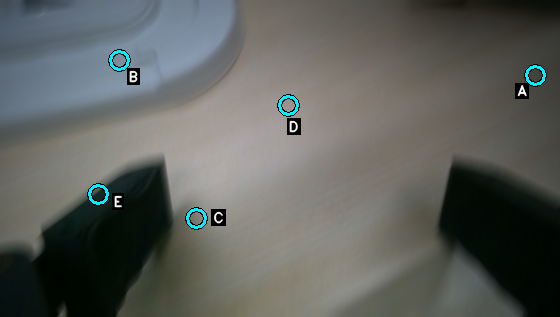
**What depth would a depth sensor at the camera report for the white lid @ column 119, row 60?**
122 mm

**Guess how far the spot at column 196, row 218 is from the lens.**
103 mm

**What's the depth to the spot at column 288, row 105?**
124 mm

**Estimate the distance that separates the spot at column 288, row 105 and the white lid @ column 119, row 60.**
75 mm

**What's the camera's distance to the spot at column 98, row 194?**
67 mm

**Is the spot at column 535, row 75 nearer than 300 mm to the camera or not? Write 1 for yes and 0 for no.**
1

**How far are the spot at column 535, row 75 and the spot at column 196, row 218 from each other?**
162 mm

